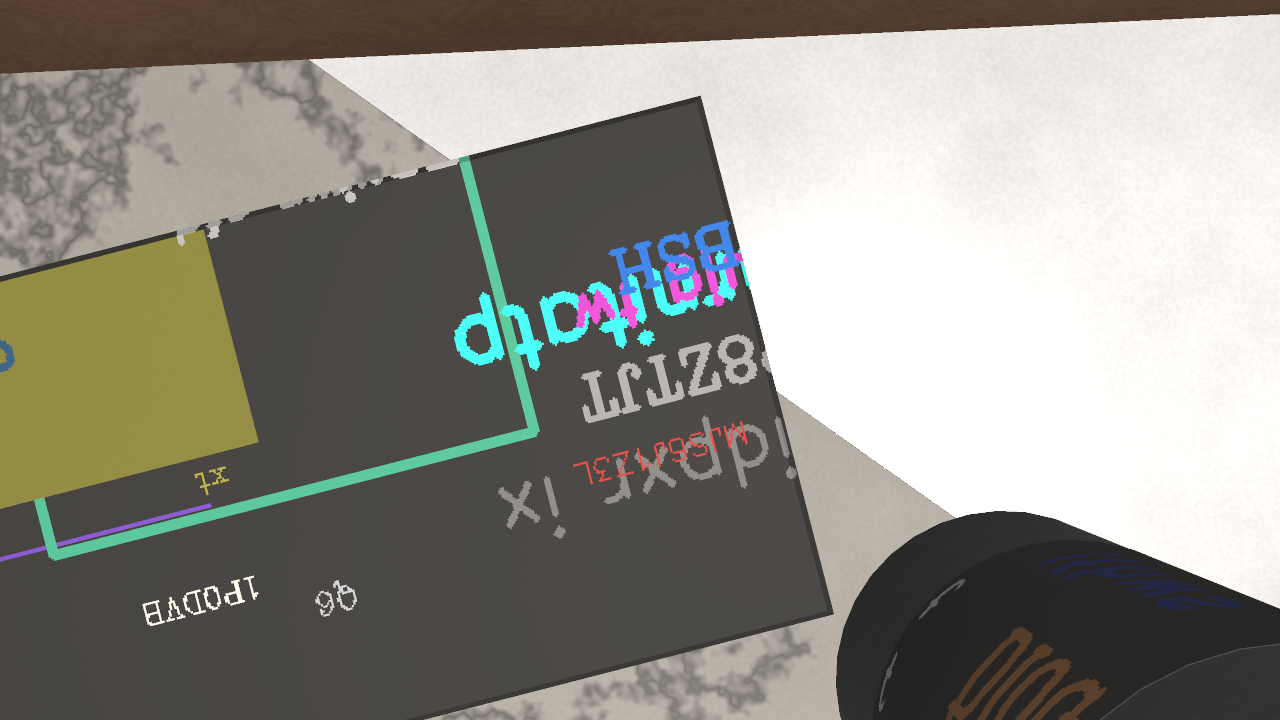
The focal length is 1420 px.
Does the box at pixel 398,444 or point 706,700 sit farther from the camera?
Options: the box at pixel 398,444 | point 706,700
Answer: point 706,700
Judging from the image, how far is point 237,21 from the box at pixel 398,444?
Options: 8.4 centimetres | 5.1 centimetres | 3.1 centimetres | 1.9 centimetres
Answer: 8.4 centimetres
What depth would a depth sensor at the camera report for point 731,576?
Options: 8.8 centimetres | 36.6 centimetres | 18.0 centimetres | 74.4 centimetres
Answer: 18.0 centimetres
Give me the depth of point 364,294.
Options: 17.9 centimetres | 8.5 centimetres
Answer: 17.9 centimetres
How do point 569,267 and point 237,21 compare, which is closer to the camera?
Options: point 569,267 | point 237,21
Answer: point 569,267
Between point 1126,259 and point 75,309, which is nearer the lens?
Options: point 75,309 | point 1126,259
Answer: point 75,309
